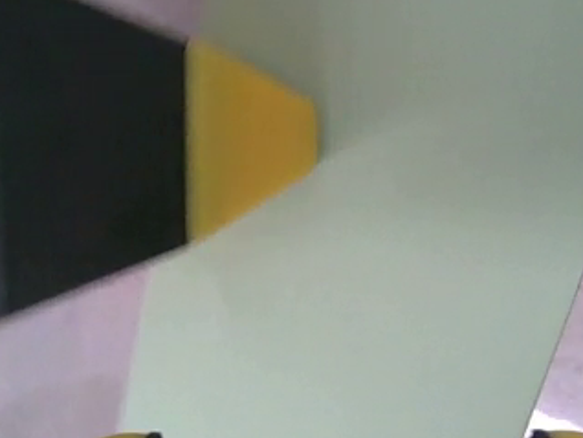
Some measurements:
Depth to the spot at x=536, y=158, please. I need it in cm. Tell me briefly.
Along the camera's viewing axis, the spot at x=536, y=158 is 15.5 centimetres out.
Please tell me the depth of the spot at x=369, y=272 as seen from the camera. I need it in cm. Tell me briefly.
Relative to the camera, the spot at x=369, y=272 sits at a depth of 18.8 centimetres.
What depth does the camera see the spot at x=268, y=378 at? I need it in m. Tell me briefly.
Measured from the camera, the spot at x=268, y=378 is 0.215 metres away.
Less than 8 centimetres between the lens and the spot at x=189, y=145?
no
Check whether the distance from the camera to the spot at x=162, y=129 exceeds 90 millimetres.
yes
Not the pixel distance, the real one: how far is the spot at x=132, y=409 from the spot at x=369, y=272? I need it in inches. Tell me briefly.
Taking depth into account, the spot at x=132, y=409 and the spot at x=369, y=272 are 4.7 inches apart.
